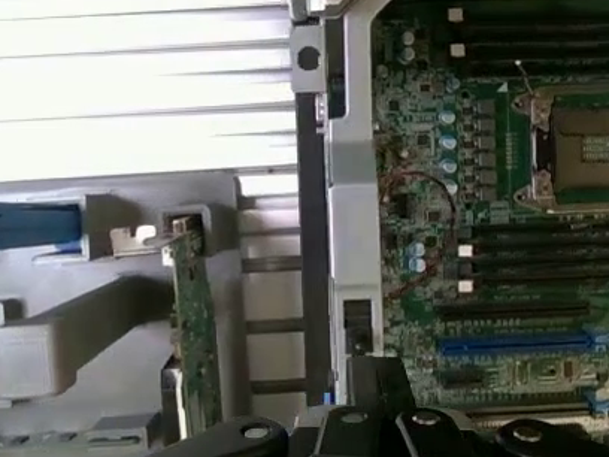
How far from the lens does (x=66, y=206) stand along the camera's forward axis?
33.1 centimetres

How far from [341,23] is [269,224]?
0.598ft

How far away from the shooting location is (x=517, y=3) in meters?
0.341

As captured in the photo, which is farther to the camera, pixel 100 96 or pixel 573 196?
pixel 100 96

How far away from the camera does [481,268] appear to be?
35.0 cm

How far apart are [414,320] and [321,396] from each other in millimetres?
74

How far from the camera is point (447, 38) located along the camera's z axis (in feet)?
1.124

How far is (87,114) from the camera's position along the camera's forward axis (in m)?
0.377

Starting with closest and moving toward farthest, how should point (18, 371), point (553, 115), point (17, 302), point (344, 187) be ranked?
1. point (344, 187)
2. point (18, 371)
3. point (553, 115)
4. point (17, 302)

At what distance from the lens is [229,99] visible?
374 millimetres

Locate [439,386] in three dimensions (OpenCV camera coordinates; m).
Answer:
(0.083, 0.096, 0.358)

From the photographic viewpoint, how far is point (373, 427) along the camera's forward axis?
0.106 meters

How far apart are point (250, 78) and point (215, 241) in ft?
0.357

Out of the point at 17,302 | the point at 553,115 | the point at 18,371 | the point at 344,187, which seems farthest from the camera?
the point at 17,302

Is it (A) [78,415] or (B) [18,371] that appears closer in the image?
(B) [18,371]

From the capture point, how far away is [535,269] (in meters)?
0.351

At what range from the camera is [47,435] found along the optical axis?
37.7 cm

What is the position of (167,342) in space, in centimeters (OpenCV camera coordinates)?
(-8.5, 7.1, 37.5)

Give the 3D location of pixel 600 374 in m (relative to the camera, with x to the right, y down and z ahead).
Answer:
(0.183, 0.090, 0.356)

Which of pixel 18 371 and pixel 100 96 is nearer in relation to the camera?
pixel 18 371

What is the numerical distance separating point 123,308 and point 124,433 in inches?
3.14

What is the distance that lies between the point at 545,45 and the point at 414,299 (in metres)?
0.172

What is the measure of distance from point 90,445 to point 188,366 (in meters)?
0.120
